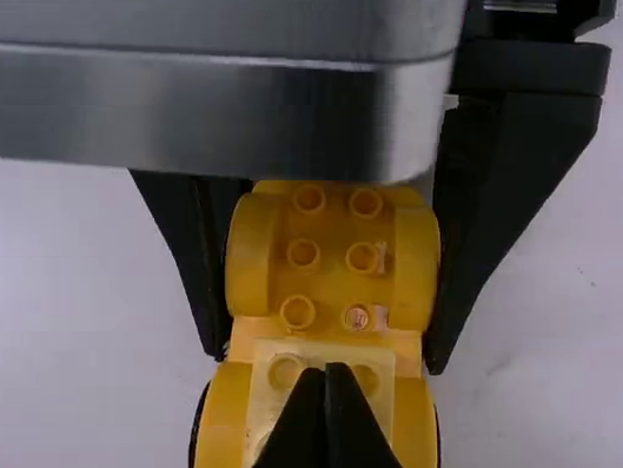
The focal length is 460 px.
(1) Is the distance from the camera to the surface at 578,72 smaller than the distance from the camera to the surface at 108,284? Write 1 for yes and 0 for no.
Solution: 1
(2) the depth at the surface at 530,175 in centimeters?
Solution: Approximately 9.1 cm.
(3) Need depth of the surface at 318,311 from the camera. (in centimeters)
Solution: Approximately 10.8 cm.
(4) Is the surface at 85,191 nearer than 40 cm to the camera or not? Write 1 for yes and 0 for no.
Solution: 1
